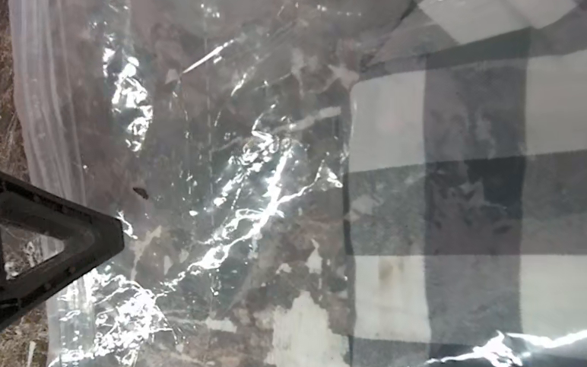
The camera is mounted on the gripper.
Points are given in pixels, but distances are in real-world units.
line length the spot at pixel 198,124 to the spot at pixel 119,321: 129 mm.
depth at the spot at pixel 496,288: 199 mm.
the spot at pixel 184,82 z-depth: 326 mm.
the spot at pixel 198,124 distance from viewpoint: 318 mm.
